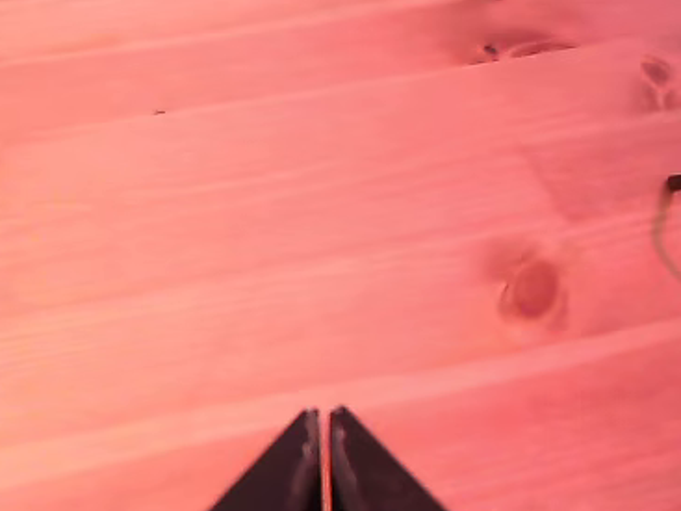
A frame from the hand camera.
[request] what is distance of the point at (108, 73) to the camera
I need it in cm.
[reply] 32.8 centimeters
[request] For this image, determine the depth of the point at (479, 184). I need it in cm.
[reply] 29.1 centimeters
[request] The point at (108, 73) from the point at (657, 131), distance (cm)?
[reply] 20.7 centimeters
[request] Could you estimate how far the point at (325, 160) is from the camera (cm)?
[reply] 29.9 centimeters
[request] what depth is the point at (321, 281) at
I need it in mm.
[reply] 268 millimeters
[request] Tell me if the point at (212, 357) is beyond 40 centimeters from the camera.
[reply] no
